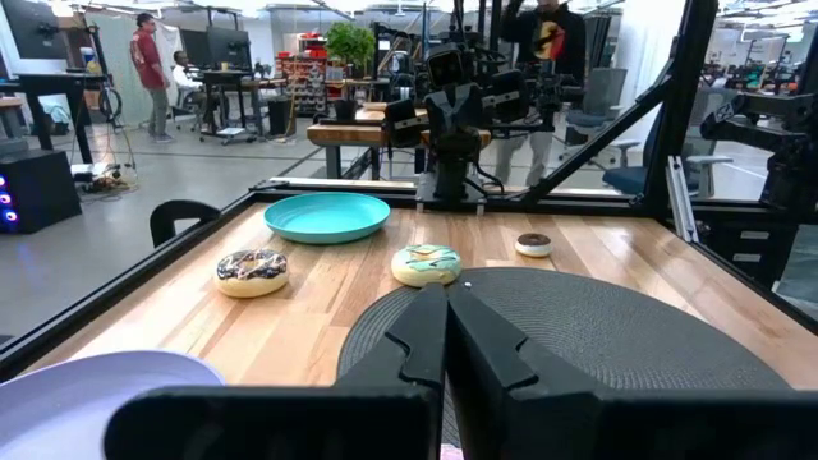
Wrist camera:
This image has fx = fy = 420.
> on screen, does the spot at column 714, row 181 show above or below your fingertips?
In the photo, the spot at column 714, row 181 is above the fingertips.
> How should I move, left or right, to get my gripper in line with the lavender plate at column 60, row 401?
Left, as far as I can tell.
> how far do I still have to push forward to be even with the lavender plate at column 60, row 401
14.9 cm or so.
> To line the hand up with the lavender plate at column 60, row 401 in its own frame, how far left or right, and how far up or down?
Move the gripper 27.6 cm left and 16.9 cm down.
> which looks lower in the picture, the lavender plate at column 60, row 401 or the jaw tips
The lavender plate at column 60, row 401 is lower in the picture.
